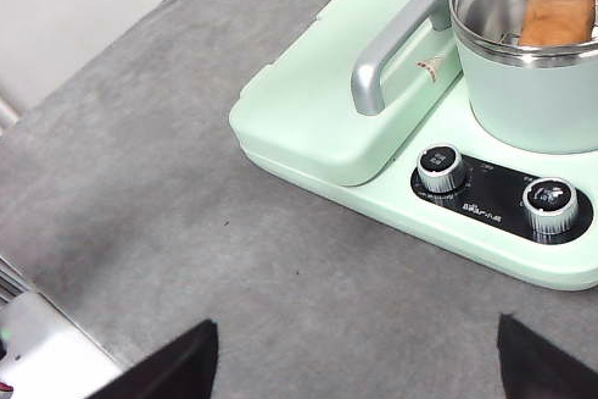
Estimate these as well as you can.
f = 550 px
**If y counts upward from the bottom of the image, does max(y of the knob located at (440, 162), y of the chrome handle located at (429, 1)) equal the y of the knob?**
No.

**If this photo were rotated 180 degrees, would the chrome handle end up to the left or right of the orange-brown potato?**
Right.

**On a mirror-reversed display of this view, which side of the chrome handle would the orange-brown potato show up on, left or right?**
Left.

